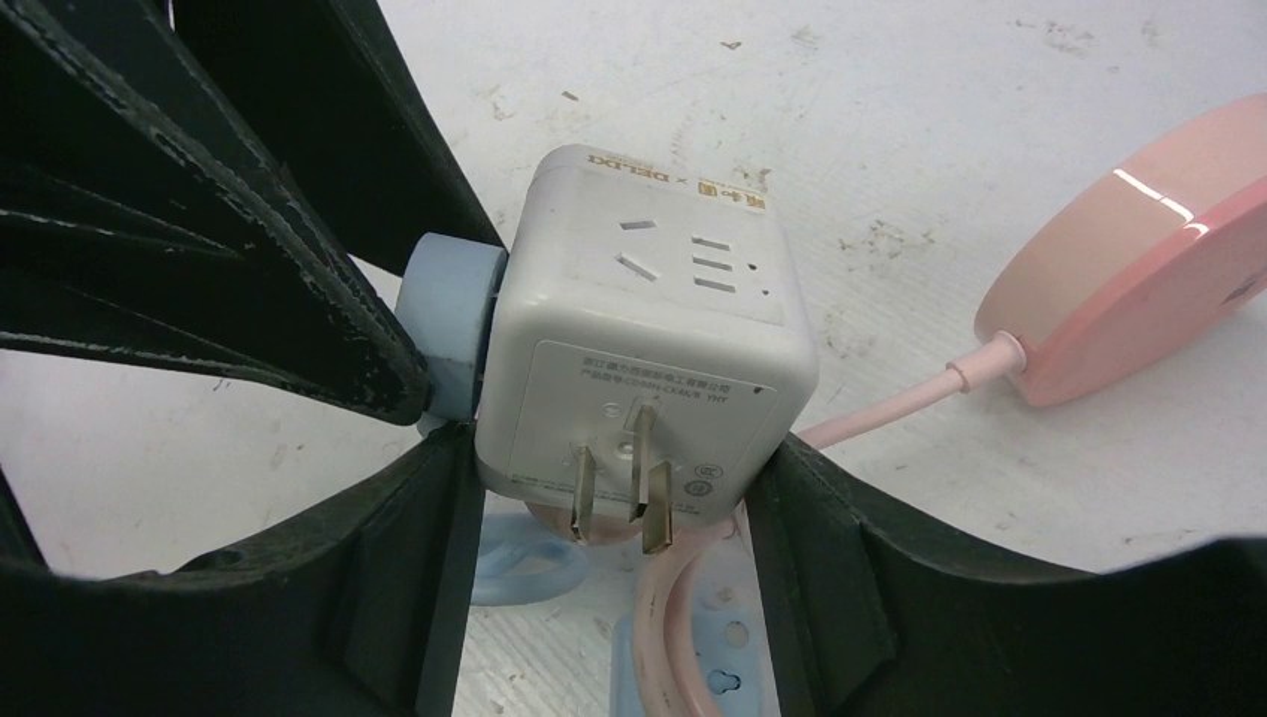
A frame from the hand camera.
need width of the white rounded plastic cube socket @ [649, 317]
around 5.5 centimetres

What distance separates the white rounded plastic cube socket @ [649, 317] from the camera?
around 10.5 centimetres

